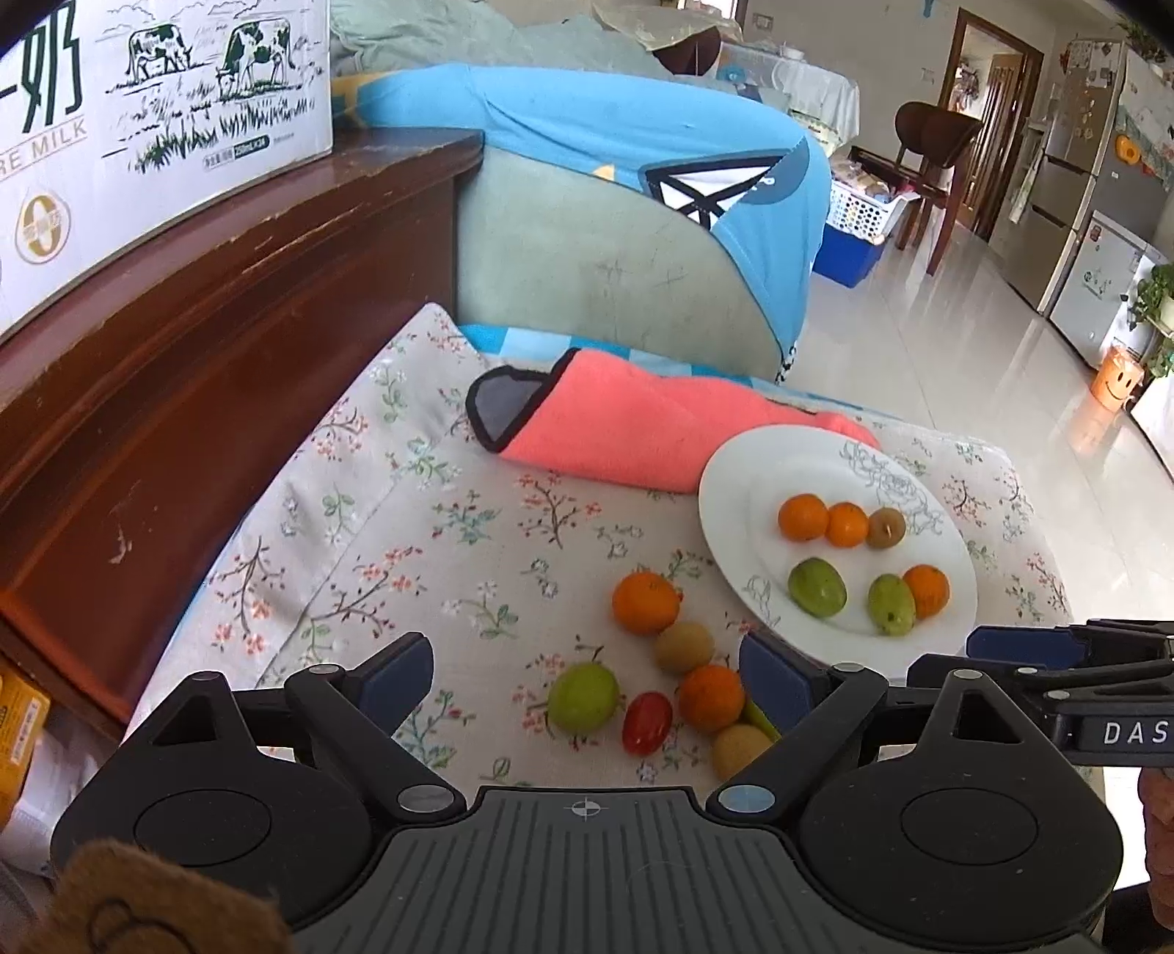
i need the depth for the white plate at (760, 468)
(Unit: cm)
around 36.0 cm
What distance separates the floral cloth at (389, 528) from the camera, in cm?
around 30.7 cm
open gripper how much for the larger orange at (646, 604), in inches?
around 1.3 in
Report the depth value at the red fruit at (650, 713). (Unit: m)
around 0.229 m
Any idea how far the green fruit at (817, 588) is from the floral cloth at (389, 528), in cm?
around 24.2 cm
